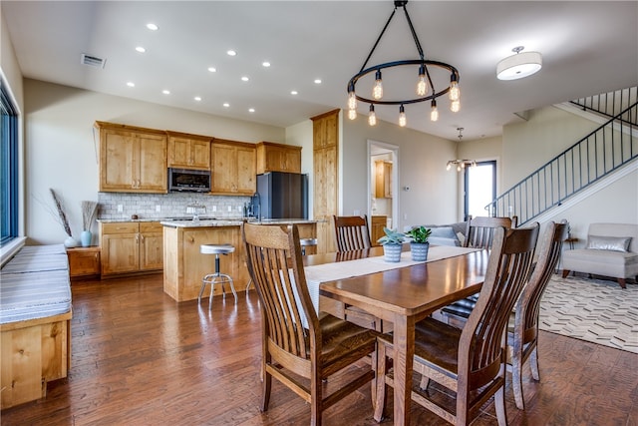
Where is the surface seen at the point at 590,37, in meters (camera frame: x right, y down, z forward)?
(2.82, -1.82, 3.20)

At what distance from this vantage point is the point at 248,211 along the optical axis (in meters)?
6.66

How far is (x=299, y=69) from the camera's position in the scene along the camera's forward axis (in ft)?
13.4

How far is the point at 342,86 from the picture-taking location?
15.0ft

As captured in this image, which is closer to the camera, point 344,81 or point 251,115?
point 344,81

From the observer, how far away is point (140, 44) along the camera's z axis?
3.52 m

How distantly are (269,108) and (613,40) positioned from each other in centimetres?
478

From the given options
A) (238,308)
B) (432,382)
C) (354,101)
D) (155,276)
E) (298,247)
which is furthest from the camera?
(155,276)

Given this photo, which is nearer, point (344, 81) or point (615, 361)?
point (615, 361)

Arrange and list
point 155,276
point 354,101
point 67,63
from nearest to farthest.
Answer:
point 354,101 → point 67,63 → point 155,276

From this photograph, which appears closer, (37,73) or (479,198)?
(37,73)

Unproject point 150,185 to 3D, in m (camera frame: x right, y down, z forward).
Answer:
(-2.96, -0.49, 5.40)

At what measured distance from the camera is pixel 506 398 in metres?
1.87

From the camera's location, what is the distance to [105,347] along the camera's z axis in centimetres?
248

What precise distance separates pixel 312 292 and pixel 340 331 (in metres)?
0.26

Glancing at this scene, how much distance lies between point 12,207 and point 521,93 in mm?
7652

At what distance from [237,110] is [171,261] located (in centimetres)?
336

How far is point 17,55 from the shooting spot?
3.87 m

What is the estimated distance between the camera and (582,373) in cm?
213

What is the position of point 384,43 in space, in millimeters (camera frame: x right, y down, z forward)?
(721, -1871, 3396)

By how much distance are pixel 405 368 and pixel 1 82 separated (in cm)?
459

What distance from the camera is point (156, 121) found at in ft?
18.7

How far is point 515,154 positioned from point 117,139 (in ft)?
26.1
